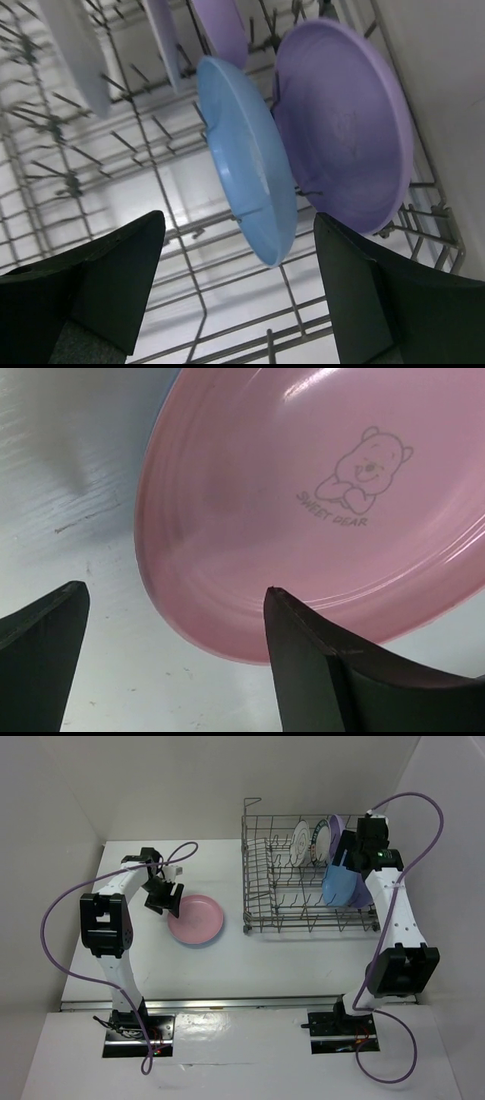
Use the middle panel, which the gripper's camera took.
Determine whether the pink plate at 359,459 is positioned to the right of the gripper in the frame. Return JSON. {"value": true}
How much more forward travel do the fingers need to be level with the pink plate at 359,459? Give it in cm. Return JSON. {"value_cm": 5.3}
